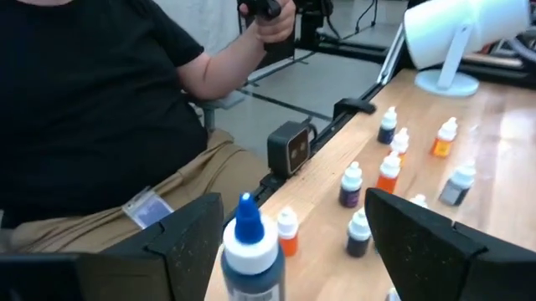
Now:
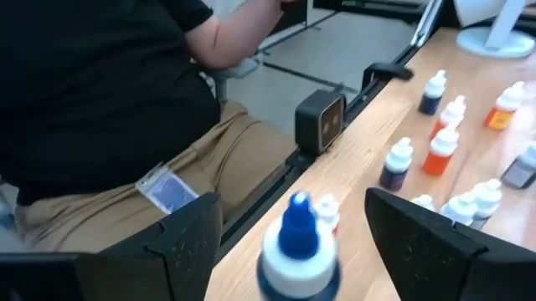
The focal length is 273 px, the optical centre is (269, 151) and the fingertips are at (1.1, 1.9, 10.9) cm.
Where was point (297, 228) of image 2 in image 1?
[245, 218]
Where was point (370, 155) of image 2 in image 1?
[333, 178]
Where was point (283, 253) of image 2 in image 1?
[238, 239]
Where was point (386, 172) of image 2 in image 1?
[342, 191]
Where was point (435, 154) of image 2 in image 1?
[384, 176]
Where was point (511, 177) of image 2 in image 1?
[446, 196]
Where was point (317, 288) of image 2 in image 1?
[265, 265]
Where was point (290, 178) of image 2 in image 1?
[263, 197]
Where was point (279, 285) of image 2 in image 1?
[236, 264]
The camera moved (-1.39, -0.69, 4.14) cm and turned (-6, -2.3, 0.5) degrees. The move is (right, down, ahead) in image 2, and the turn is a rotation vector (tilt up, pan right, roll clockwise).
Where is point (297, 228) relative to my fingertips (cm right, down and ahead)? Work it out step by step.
In image 1: (245, 218)
Lens distortion: small
Corrected for the turn = (245, 218) rotated by (6, 2.3, -0.5) degrees = (257, 188)
Disparity in x = 257 - 297 = -40 px
Pixels from centre = 257 - 269 = -12 px
Depth = (focal length * move right - pixels from centre * move ahead) / disparity = (273 * (-1.39) - (-12) * 4.14) / (-40) = (-379.47 - (-49.68)) / (-40) = -329.79 / (-40) = 8.2 cm
Right of the camera = (x - centre x) * depth / focal length = (297 - 269) * 8.2 / 273 = 0.8 cm
Down from the camera = (y - centre y) * depth / focal length = (228 - 151) * 8.2 / 273 = 2.3 cm
Offset = (right, down, depth) - fingertips = (0.8, 2.3, 8.2) - (1.1, 1.9, 10.9) = (-0.3, 0.4, -2.7) cm
Would closing now pinch that exact spot? maybe
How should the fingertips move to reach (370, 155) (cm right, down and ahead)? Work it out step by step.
In image 1: (333, 178)
Lens distortion: small
Corrected for the turn = (333, 178) rotated by (6, 2.3, -0.5) degrees = (344, 149)
Disparity in x = 344 - 370 = -26 px
Pixels from centre = 344 - 269 = 75 px
Depth = (focal length * move right - pixels from centre * move ahead) / disparity = (273 * (-1.39) - 75 * 4.14) / (-26) = (-379.47 - 310.5) / (-26) = -689.97 / (-26) = 26.5 cm
Right of the camera = (x - centre x) * depth / focal length = (370 - 269) * 26.5 / 273 = 9.8 cm
Down from the camera = (y - centre y) * depth / focal length = (155 - 151) * 26.5 / 273 = 0.4 cm
Offset = (right, down, depth) - fingertips = (9.8, 0.4, 26.5) - (1.1, 1.9, 10.9) = (8.7, -1.5, 15.6) cm
Would closing now pinch that exact spot? no
